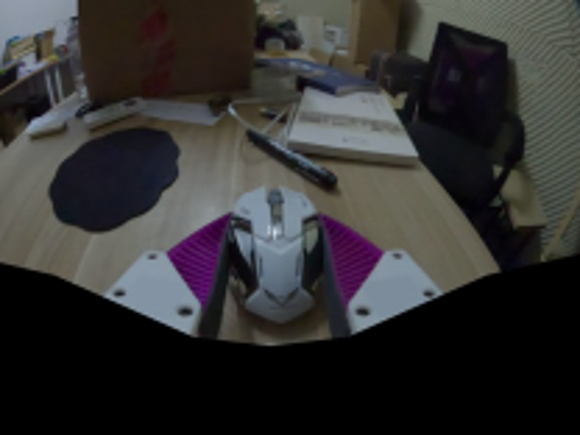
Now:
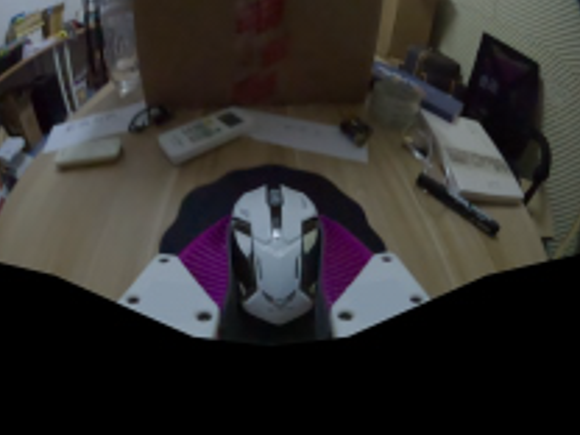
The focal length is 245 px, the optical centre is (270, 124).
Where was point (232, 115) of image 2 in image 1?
[133, 101]
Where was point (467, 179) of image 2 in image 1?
[309, 134]
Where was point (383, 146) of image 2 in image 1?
[239, 115]
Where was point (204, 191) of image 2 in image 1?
[95, 141]
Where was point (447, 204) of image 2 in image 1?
[270, 154]
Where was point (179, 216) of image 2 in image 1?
[76, 152]
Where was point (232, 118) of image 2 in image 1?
[131, 102]
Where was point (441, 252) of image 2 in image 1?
[233, 189]
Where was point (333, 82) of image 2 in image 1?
[216, 72]
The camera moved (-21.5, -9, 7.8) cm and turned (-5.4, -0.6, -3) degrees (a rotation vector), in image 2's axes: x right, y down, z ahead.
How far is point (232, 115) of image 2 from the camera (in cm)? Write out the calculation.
Match in image 1: (133, 101)
Lens distortion: too large to triangulate
Depth ≈ 35.9 cm
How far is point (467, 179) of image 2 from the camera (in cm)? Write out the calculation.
Match in image 1: (309, 134)
Lens distortion: too large to triangulate
Depth ≈ 24.1 cm
